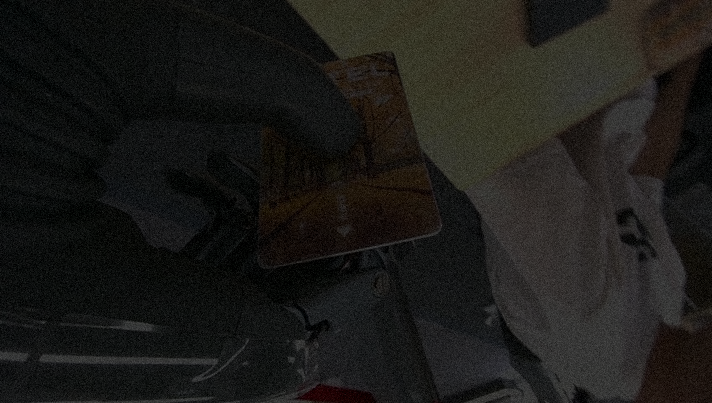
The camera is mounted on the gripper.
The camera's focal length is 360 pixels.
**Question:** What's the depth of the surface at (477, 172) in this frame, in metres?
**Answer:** 0.483 meters

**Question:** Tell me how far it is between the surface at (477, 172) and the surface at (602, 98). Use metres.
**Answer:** 0.164 meters

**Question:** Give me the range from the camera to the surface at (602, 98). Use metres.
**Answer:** 0.423 meters

